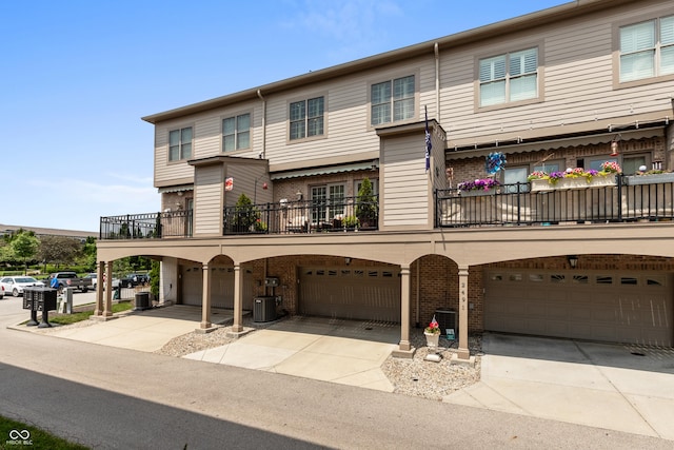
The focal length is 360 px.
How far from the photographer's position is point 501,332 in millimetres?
11664

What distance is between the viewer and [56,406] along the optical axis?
22.0 ft

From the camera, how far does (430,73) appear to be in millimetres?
12508

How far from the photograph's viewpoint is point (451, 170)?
38.1 ft

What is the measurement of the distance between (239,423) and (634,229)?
346 inches

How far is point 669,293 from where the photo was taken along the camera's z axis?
9.91 meters

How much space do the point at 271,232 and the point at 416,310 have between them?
6150mm

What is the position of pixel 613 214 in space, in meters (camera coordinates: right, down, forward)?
(6.30, -0.24, 8.16)

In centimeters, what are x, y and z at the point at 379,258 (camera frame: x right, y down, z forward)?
(122, 96, 1024)

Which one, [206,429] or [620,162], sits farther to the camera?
[620,162]

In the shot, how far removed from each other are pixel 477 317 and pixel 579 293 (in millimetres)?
3038

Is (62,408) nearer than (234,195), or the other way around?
(62,408)

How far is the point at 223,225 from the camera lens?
521 inches

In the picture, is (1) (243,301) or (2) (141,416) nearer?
(2) (141,416)

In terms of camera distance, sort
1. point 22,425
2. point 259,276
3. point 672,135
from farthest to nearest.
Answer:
point 259,276, point 672,135, point 22,425

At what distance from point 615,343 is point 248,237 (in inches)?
460

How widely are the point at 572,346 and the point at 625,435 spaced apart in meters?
5.14

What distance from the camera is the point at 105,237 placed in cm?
1593

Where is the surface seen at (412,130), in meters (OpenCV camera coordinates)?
(2.16, -2.72, 10.29)

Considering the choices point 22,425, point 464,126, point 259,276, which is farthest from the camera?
point 259,276

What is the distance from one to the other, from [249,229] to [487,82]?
9.53 m

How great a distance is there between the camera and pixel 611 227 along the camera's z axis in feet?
25.7

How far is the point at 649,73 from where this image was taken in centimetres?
977
